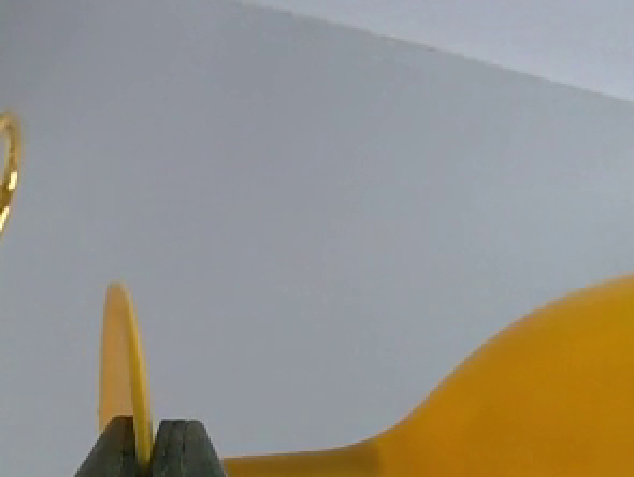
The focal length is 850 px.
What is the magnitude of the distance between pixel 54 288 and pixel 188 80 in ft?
0.811

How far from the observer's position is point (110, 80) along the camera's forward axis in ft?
2.624

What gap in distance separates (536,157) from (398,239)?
0.181 metres

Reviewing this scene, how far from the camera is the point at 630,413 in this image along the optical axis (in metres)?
0.159

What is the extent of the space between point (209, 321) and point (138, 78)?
0.815 ft

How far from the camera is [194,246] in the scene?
759 mm

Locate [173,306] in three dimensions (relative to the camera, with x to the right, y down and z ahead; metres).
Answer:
(-0.126, 0.059, 0.731)

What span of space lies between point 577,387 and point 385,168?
2.269 feet

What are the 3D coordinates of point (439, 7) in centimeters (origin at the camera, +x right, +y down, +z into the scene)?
(11.2, -21.7, 85.4)

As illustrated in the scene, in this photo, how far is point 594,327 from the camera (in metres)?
0.172

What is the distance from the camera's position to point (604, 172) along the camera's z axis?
91.6 cm

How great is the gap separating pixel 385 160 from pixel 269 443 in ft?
0.999

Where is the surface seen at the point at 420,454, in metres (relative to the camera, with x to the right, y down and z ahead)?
(0.019, 0.041, 0.162)

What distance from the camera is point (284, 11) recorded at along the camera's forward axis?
87.8cm

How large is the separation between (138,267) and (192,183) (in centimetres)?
9.8

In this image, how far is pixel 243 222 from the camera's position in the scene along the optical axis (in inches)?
30.79

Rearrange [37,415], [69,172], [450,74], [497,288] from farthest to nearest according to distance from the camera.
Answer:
[450,74], [497,288], [69,172], [37,415]

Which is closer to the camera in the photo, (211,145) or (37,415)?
(37,415)

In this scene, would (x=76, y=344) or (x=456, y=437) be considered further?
(x=76, y=344)

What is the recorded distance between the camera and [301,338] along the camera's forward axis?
0.754m

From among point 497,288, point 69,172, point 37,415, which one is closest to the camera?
point 37,415

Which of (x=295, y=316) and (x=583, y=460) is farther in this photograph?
(x=295, y=316)

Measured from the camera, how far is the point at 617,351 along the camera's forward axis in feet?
0.544
